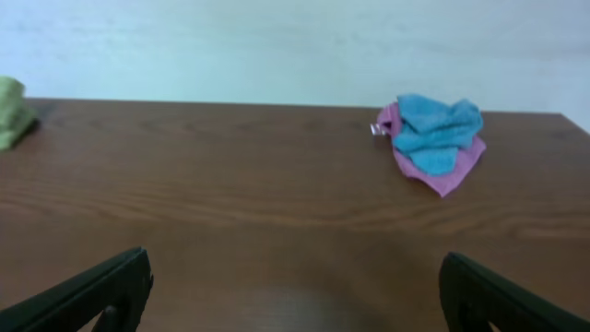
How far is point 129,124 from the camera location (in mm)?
616

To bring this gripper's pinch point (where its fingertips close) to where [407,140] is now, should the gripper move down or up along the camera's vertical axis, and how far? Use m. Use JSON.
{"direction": "up", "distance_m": 0.075}

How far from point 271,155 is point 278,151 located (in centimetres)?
1.6

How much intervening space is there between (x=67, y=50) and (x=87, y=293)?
0.797 m

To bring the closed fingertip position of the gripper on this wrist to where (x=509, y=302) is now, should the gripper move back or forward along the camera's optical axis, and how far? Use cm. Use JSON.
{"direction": "back", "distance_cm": 2.9}

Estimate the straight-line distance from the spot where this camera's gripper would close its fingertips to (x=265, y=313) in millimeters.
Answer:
252

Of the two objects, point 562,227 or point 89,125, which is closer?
point 562,227

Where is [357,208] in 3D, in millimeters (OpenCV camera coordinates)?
(93, 63, 429)

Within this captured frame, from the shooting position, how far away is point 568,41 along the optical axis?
57.0 cm

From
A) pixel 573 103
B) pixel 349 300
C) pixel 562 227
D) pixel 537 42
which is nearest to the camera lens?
pixel 349 300

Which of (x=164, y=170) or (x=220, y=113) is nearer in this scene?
(x=164, y=170)

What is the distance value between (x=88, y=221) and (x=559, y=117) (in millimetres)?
902

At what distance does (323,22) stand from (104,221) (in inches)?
19.98

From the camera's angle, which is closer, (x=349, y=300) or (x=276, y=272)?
(x=349, y=300)

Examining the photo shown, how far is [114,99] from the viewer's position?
71.1 centimetres

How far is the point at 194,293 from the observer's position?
33.0cm

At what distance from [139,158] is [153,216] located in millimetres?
152

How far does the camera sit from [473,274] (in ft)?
0.260

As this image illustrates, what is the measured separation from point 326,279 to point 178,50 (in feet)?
1.818

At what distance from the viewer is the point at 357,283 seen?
0.339 m

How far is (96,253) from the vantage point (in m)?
0.371

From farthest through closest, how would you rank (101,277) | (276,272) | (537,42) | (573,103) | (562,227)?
1. (573,103)
2. (537,42)
3. (562,227)
4. (276,272)
5. (101,277)

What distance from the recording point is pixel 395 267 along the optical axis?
0.355 meters

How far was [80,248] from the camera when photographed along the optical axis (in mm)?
375

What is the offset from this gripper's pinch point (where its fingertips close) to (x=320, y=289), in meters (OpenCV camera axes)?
(0.032, 0.105, 0.240)

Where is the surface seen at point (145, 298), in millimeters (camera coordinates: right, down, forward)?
(-47, 42, 94)

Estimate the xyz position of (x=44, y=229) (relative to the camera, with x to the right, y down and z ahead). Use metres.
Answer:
(-0.334, 0.087, 0.399)
